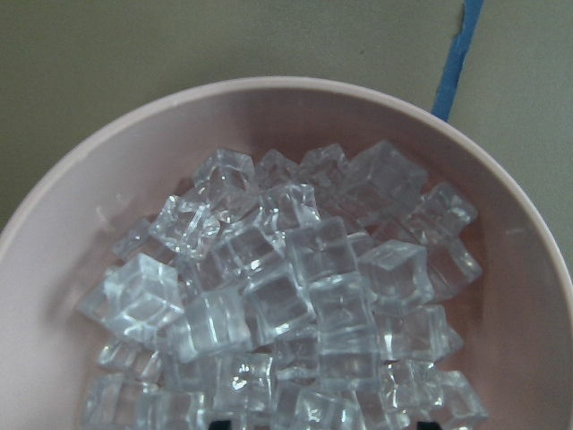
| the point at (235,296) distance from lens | 169 millimeters. |
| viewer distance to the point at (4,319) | 138 millimeters. |
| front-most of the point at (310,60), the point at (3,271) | The point at (3,271). |
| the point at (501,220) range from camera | 144 millimeters. |
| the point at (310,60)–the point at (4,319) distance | 178 millimeters. |
